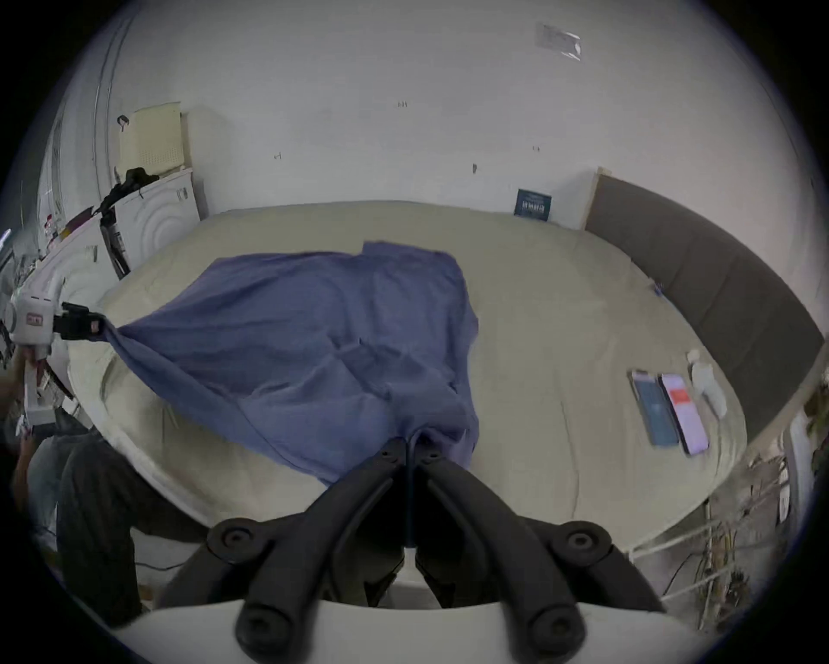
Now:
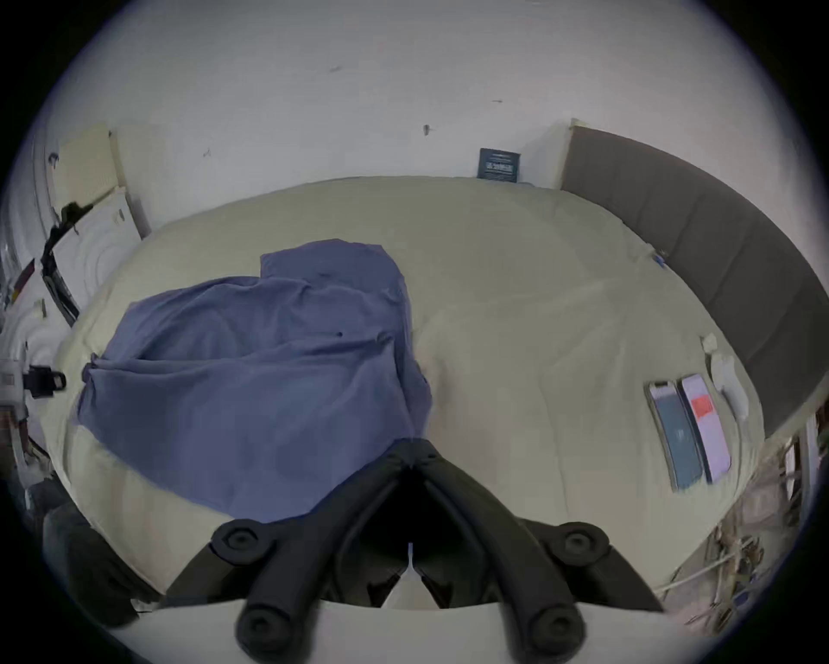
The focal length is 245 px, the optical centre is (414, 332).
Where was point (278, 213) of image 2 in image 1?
[346, 213]
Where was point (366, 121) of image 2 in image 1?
[425, 149]
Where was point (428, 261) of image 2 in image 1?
[482, 268]
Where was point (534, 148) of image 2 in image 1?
[564, 192]
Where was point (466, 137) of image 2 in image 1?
[507, 178]
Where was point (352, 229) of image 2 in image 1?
[421, 237]
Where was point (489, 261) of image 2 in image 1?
[522, 274]
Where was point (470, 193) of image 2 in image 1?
[506, 225]
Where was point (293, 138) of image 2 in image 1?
[359, 150]
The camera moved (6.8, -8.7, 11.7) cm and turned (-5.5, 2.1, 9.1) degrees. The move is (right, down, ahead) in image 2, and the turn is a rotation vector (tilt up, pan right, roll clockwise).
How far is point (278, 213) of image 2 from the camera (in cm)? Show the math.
In image 1: (346, 213)
Lens distortion: too large to triangulate
Depth by eye ≈ 58.5 cm
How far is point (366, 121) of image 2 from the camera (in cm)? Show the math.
In image 1: (425, 149)
Lens distortion: too large to triangulate
Depth by eye ≈ 72.6 cm
